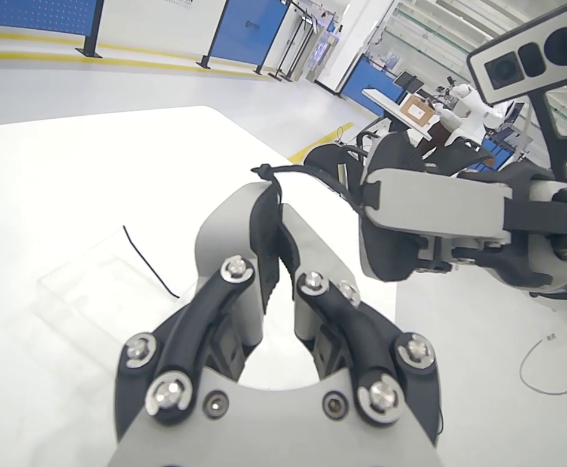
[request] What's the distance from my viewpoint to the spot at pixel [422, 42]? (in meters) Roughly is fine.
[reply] 4.73m
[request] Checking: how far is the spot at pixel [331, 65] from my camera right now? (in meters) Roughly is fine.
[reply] 4.67m
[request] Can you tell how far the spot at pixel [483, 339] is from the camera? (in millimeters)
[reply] 2078mm
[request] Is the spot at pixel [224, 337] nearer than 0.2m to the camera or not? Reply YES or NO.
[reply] YES
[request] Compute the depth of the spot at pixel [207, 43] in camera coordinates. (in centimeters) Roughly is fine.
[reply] 289cm
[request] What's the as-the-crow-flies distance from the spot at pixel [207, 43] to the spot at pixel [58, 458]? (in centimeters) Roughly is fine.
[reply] 358cm
